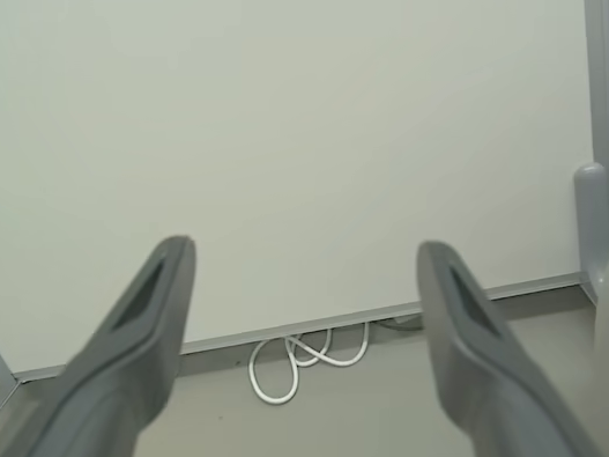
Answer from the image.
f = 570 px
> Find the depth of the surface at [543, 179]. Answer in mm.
Looking through the camera, the surface at [543, 179] is about 727 millimetres away.
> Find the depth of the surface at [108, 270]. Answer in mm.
Looking through the camera, the surface at [108, 270] is about 848 millimetres away.
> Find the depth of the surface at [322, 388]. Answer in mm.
Looking through the camera, the surface at [322, 388] is about 845 millimetres away.
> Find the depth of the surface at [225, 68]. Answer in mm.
Looking through the camera, the surface at [225, 68] is about 691 millimetres away.
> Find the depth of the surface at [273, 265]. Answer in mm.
Looking through the camera, the surface at [273, 265] is about 821 millimetres away.
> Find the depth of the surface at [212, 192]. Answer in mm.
Looking through the camera, the surface at [212, 192] is about 772 millimetres away.
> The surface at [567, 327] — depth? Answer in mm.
The camera sees the surface at [567, 327] at a depth of 816 millimetres.
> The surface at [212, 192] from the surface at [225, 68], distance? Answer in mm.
As the crow flies, the surface at [212, 192] to the surface at [225, 68] is 169 millimetres.
